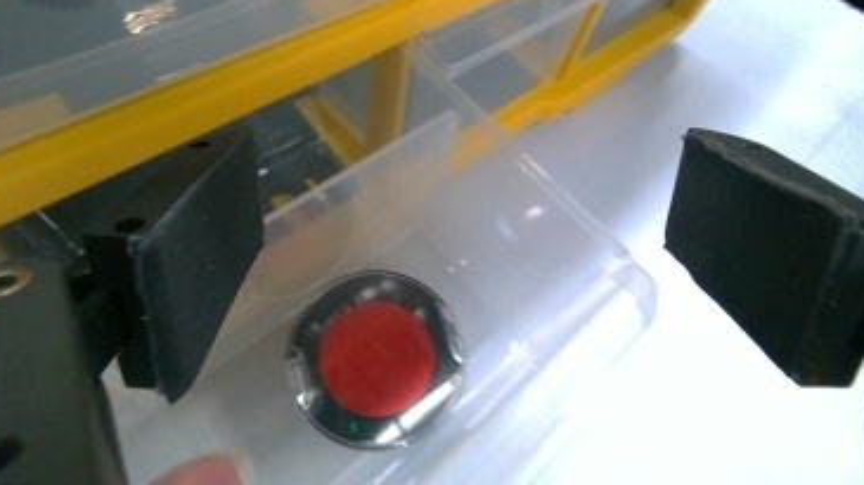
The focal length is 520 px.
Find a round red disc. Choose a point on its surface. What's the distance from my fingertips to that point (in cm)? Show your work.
Where the fingertips would meet: pixel (456, 179), depth ≈ 10.8 cm
Round red disc: pixel (375, 353), depth ≈ 17.3 cm
Forward = object depth − fingertip depth = 17.3 − 10.8 = 6.5 cm
Right of the fingertips ≈ -2.4 cm
Down from the fingertips ≈ 5.6 cm
Total distance = √(forward² + right² + down²) = √(6.5² + (-2.4)² + 5.6²) = 8.9 cm
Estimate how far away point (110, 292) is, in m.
0.068
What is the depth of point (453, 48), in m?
0.170
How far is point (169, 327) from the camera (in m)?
0.071
